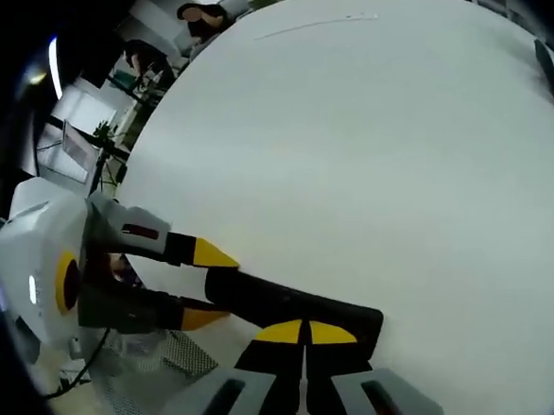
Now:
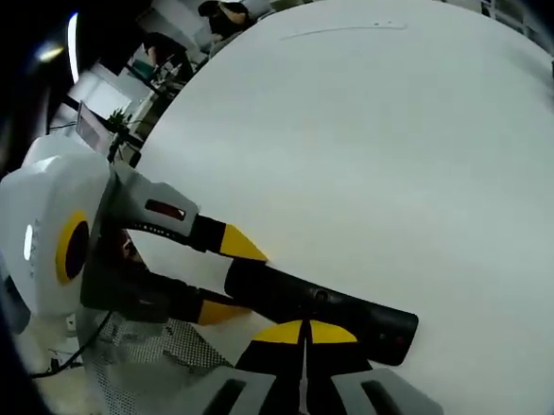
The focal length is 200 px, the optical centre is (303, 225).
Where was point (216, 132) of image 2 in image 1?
[192, 141]
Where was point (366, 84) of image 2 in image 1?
[332, 80]
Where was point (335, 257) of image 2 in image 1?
[302, 259]
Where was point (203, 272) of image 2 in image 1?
[187, 281]
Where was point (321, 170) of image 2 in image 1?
[287, 173]
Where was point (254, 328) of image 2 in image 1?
[237, 329]
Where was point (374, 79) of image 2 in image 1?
[341, 74]
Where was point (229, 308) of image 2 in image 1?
[208, 313]
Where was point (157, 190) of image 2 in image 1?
[131, 214]
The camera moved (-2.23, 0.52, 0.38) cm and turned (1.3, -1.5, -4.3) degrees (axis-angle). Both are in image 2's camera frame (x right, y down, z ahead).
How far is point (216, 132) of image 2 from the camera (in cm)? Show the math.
In image 1: (192, 141)
Lens distortion: too large to triangulate
Depth ≈ 26.6 cm
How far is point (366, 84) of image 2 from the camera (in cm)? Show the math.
In image 1: (332, 80)
Lens distortion: too large to triangulate
Depth ≈ 18.1 cm
